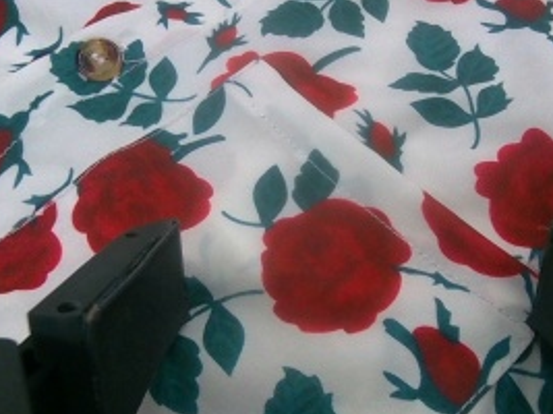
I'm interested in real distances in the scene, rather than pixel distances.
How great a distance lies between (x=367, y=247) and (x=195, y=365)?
4.6cm

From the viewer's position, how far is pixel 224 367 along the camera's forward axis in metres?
0.093

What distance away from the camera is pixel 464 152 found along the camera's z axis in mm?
115

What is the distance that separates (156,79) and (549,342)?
0.386 feet

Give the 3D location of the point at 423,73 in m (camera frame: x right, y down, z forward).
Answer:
(0.042, -0.038, 0.127)

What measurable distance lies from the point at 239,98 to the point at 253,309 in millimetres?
57

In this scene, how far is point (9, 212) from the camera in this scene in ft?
0.387

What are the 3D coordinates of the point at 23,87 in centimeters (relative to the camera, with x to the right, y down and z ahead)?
(-7.2, -3.4, 13.6)

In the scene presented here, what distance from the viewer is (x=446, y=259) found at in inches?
4.08

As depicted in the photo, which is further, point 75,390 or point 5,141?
point 5,141

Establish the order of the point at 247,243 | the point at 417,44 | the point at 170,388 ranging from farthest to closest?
the point at 417,44 → the point at 247,243 → the point at 170,388

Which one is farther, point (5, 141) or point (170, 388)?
point (5, 141)

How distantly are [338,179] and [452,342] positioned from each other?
0.047 metres

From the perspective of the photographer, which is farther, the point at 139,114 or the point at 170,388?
the point at 139,114

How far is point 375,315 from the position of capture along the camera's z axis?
10.0 cm

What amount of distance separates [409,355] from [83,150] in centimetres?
9.7

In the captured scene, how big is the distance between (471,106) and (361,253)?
0.176ft

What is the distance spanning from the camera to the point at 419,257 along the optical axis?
0.343ft

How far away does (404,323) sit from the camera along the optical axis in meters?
0.098

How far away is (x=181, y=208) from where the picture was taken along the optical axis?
4.52 inches

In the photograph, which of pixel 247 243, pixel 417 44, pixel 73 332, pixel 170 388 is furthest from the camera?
pixel 417 44

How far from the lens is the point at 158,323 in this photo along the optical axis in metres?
0.080

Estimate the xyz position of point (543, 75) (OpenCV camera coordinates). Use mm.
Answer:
(77, -38, 123)
